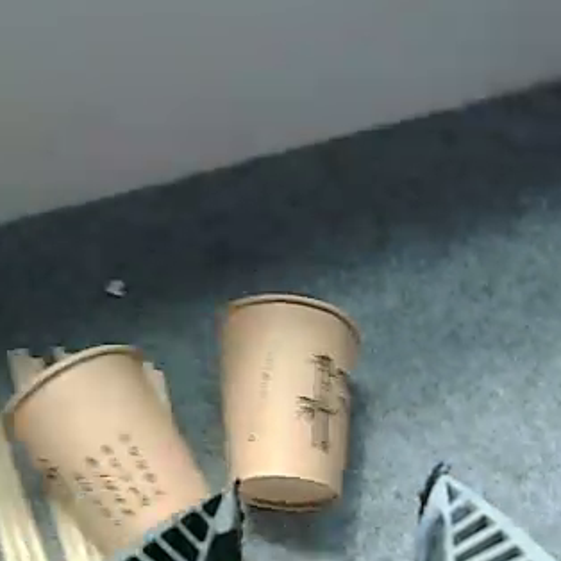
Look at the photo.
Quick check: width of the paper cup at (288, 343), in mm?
approximately 62 millimetres
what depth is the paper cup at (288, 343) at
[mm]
approximately 392 millimetres
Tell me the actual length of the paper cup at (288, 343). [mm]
approximately 107 millimetres
